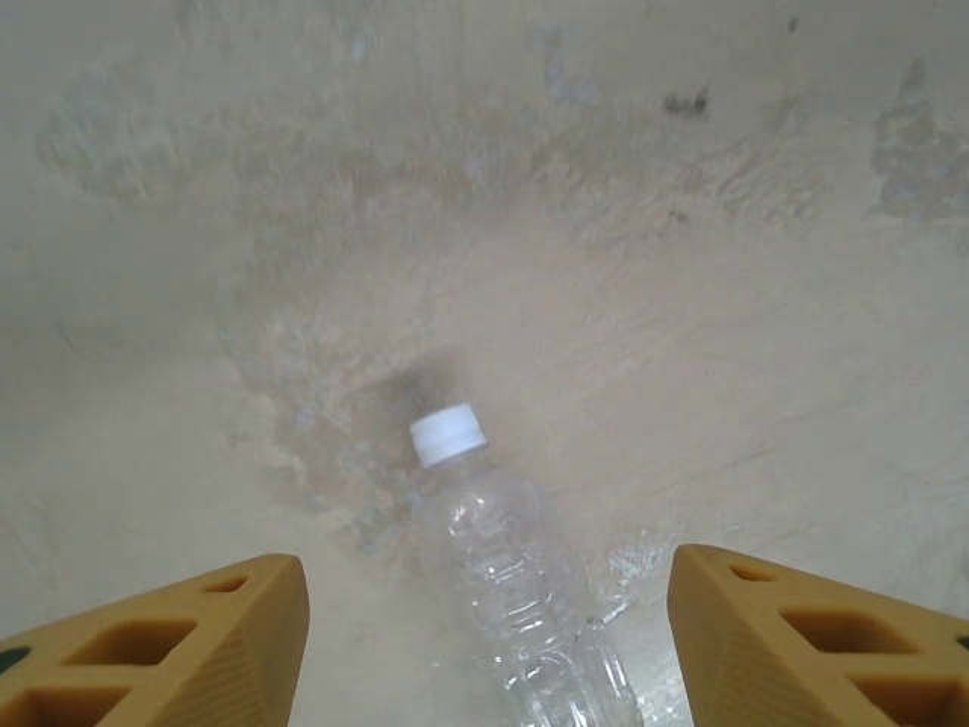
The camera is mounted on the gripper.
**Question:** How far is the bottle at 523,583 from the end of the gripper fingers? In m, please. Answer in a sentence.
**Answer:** Measured at the fingertips, my distance to the bottle at 523,583 is 0.166 m.

